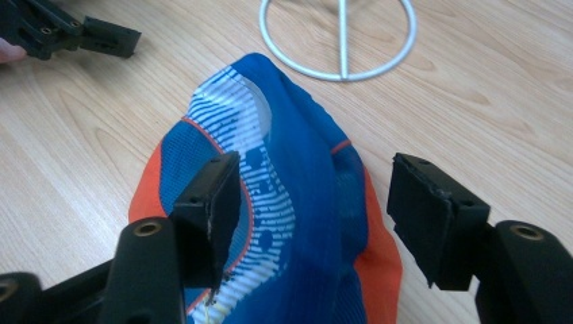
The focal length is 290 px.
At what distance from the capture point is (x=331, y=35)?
0.26 meters

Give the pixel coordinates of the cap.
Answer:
[304, 168]

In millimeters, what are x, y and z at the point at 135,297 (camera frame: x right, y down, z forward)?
(-25, 23, 49)

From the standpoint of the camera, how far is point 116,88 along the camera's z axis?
23.5 cm

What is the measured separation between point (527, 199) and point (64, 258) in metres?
0.32

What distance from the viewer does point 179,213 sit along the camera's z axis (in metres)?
0.07

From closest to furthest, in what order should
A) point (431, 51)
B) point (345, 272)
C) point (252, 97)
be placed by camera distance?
point (345, 272), point (252, 97), point (431, 51)

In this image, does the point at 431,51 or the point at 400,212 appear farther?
the point at 431,51

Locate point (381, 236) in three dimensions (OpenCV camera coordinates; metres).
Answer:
(0.055, 0.043, 0.168)

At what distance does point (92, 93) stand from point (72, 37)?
48 millimetres

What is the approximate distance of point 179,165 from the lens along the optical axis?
0.18m

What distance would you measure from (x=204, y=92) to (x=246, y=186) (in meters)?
0.06

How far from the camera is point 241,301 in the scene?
14.6cm

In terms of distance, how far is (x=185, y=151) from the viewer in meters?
0.18

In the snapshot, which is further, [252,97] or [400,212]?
[252,97]

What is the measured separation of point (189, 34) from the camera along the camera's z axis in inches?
10.05

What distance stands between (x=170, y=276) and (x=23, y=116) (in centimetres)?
25.7

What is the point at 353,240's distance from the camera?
15.5 centimetres
